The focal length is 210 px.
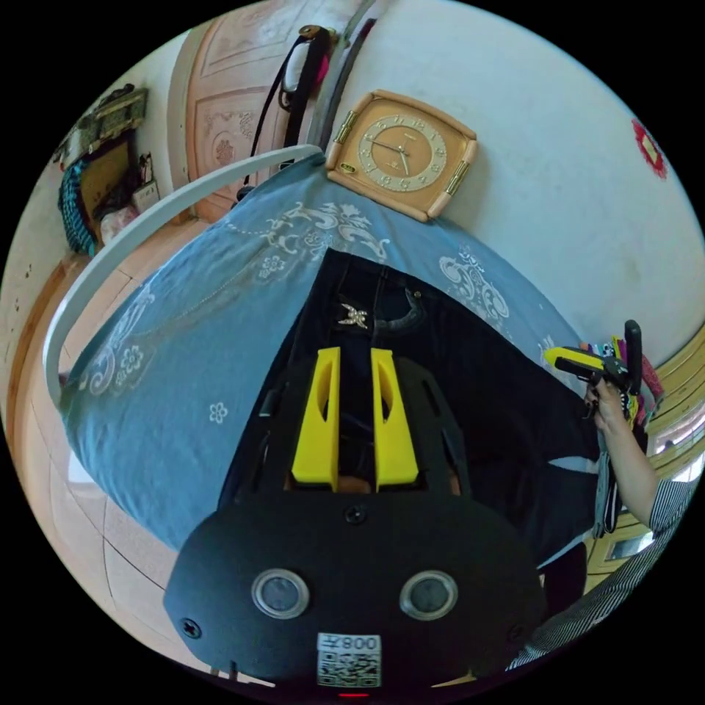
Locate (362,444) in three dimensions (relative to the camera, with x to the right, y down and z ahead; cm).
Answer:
(0.7, 9.6, 21.8)

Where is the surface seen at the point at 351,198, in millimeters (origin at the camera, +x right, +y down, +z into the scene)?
(-12, -431, 462)

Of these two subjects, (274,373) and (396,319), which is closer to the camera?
(274,373)

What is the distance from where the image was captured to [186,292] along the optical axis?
0.767 feet

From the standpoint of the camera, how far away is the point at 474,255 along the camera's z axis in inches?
21.07

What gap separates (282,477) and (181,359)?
0.243 meters

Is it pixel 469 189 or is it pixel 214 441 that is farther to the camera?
pixel 469 189

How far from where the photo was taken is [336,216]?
1.314 feet

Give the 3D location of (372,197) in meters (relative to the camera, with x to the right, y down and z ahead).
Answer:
(0.049, -0.460, 0.486)

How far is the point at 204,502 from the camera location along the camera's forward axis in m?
0.151

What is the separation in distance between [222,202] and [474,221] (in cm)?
125.9

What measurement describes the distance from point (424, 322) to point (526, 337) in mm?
390

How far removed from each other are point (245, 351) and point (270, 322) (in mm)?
53

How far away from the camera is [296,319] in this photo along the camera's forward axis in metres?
0.273

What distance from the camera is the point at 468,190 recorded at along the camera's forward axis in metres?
0.489

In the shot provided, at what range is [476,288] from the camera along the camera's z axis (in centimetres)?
45.9

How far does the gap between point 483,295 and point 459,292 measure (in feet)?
0.323

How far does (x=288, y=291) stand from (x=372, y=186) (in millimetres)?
477

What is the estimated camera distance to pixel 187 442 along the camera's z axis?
0.170 m

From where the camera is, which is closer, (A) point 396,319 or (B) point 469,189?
(A) point 396,319

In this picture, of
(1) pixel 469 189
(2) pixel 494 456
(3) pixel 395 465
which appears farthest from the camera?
(1) pixel 469 189

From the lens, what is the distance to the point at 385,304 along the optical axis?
31.4 centimetres

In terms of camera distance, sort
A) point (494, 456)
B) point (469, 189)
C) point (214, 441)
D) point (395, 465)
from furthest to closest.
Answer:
point (469, 189) → point (494, 456) → point (214, 441) → point (395, 465)
